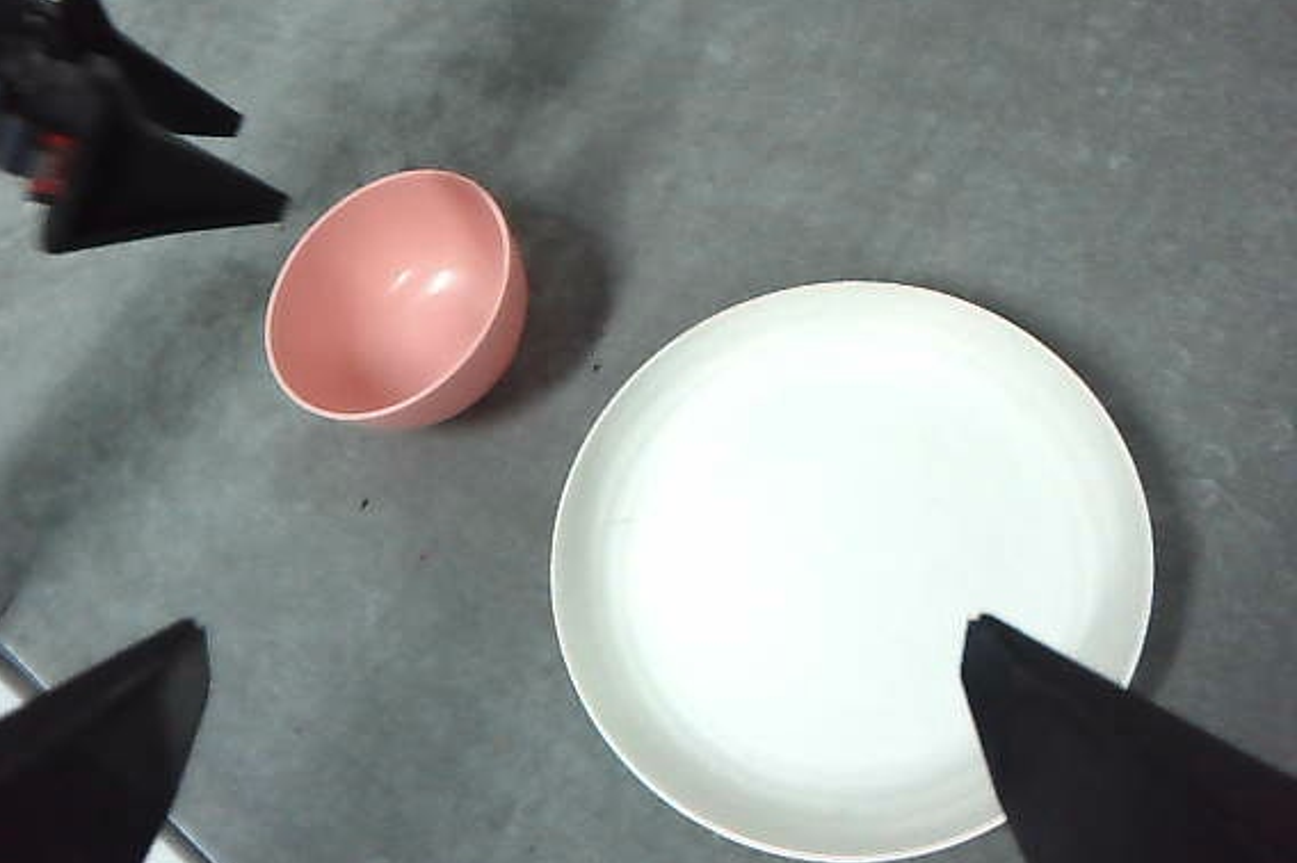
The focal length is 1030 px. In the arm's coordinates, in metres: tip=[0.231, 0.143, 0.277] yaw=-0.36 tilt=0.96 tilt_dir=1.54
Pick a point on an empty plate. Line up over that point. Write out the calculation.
Empty plate: at (852, 569)
Where the gripper would land: (910, 861)
Gap right in the picture ≈ -0.007 m
Gap up in the picture ≈ 0.096 m
Picture right, in the arm's axes = (cos(yaw), sin(yaw)) = (cos(-0.36), sin(-0.36)) = (0.936, -0.352)
Picture up, in the arm's axes = (-sin(yaw), cos(yaw)) = (0.352, 0.936)
Move = gap right · picture right + gap up · picture up = -0.007 · (0.936, -0.352) + 0.096 · (0.352, 0.936) = (0.027, 0.092) m
Goal = tip + move = (0.231, 0.143) + (0.027, 0.092) = (0.258, 0.235) m
Length of the move = √(0.027² + 0.092²) = 0.096 m
Lined up before moving (within 0.02 m)? 0.096 ≥ 0.02, so no
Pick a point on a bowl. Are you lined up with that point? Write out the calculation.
Bowl: at (396, 300)
Where the gripper would land: (910, 861)
Gap right in the picture ≈ -0.197 m
Gap up in the picture ≈ 0.248 m
Picture right, in the arm's axes = (cos(yaw), sin(yaw)) = (cos(-0.36), sin(-0.36)) = (0.936, -0.352)
Picture up, in the arm's axes = (-sin(yaw), cos(yaw)) = (0.352, 0.936)
Move = gap right · picture right + gap up · picture up = -0.197 · (0.936, -0.352) + 0.248 · (0.352, 0.936) = (-0.097, 0.301) m
Goal = tip + move = (0.231, 0.143) + (-0.097, 0.301) = (0.134, 0.444) m
Length of the move = √((-0.097)² + 0.301²) = 0.316 m
Lined up (within 0.02 m)? 0.316 ≥ 0.02, so no
